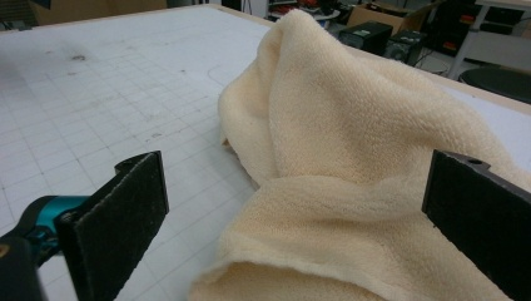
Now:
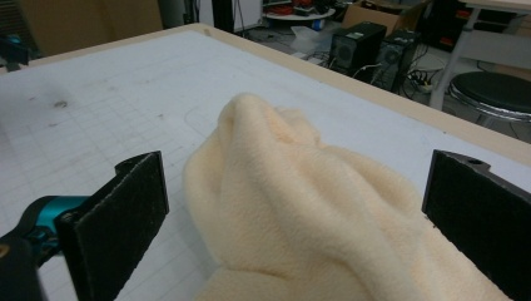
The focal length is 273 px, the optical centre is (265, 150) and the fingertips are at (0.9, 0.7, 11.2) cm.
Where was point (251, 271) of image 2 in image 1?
[307, 175]
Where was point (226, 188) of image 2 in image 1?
[276, 98]
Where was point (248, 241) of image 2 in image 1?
[305, 145]
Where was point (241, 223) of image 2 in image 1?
[295, 129]
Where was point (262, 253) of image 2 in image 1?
[320, 157]
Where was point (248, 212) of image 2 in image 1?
[305, 116]
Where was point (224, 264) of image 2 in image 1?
[274, 175]
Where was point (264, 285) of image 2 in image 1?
[322, 184]
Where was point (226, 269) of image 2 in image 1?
[275, 178]
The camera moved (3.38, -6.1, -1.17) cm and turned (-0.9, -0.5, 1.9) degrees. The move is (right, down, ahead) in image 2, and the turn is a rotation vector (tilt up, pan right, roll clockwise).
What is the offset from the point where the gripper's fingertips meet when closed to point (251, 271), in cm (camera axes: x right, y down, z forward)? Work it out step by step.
In image 1: (307, 175)
Lens distortion: small
With the camera's turn undone = (307, 175) rotated by (0.9, 0.5, -1.9) degrees = (310, 169)
Disparity in y = 169 - 271 = -102 px
Pixels from centre = 169 - 150 = 19 px
Depth = (focal length · move down - pixels from centre · move ahead) / disparity = (273 · (-6.1) - 19 · (-1.17)) / (-102) = (-1665.3 - (-22.23)) / (-102) = -1643.07 / (-102) = 16.1 cm
Right of the camera = (x - centre x) · depth / focal length = (251 - 265) · 16.1 / 273 = -0.8 cm
Down from the camera = (y - centre y) · depth / focal length = (271 - 150) · 16.1 / 273 = 7.1 cm
From the fingertips = (right, down, depth) - fingertips = (-0.8, 7.1, 16.1) - (0.9, 0.7, 11.2) = (-1.7, 6.4, 4.9) cm
Between the fingers? no
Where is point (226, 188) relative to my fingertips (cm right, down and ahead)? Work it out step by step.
In image 1: (276, 98)
Lens distortion: small
With the camera's turn undone = (276, 98) rotated by (0.9, 0.5, -1.9) degrees = (277, 93)
Disparity in y = 93 - 188 = -95 px
Pixels from centre = 93 - 150 = -57 px
Depth = (focal length · move down - pixels from centre · move ahead) / disparity = (273 · (-6.1) - (-57) · (-1.17)) / (-95) = (-1665.3 - 66.69) / (-95) = -1731.99 / (-95) = 18.2 cm
Right of the camera = (x - centre x) · depth / focal length = (226 - 265) · 18.2 / 273 = -2.6 cm
Down from the camera = (y - centre y) · depth / focal length = (188 - 150) · 18.2 / 273 = 2.5 cm
From the fingertips = (right, down, depth) - fingertips = (-2.6, 2.5, 18.2) - (0.9, 0.7, 11.2) = (-3.5, 1.8, 7.0) cm
Between the fingers? no
